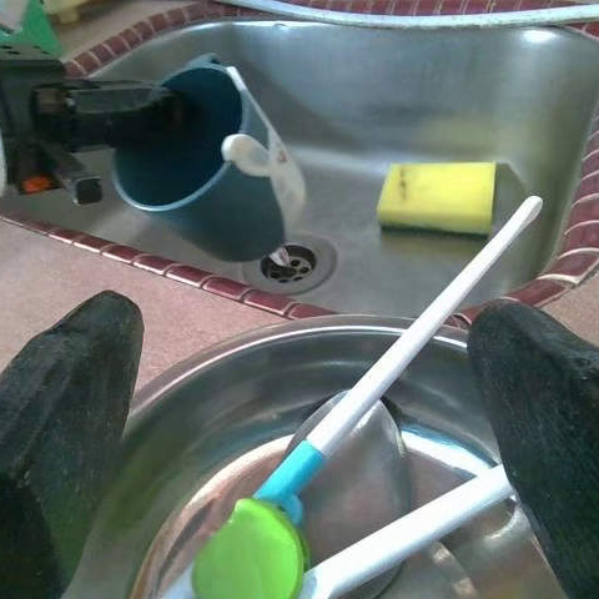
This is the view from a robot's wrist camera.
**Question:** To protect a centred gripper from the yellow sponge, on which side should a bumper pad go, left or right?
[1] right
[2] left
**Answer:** [1] right

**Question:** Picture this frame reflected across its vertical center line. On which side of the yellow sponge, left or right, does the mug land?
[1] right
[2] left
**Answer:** [1] right

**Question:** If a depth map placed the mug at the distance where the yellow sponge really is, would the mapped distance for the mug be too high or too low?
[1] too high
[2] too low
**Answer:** [1] too high

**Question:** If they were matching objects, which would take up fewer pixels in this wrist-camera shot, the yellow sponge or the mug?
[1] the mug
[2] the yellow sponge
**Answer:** [2] the yellow sponge

